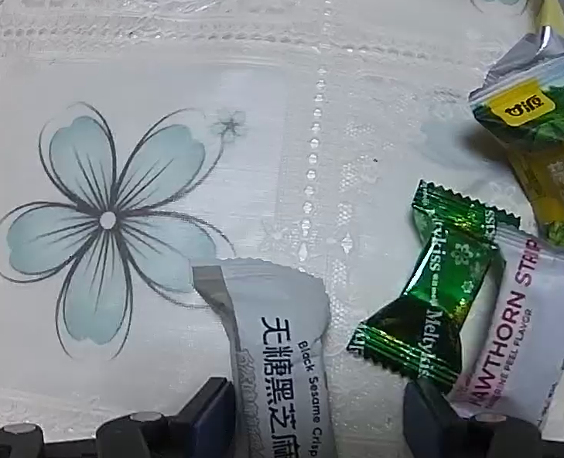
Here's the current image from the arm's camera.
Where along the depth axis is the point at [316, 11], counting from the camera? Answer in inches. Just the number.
7.6
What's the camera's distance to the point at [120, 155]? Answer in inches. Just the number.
7.2
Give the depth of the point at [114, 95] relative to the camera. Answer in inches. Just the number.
7.4
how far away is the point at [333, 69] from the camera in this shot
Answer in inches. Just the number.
7.4
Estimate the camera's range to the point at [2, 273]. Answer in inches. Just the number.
6.9
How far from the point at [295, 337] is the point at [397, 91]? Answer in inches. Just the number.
3.5
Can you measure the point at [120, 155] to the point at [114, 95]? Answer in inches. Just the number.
0.9
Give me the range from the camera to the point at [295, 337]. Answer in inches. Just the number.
6.0
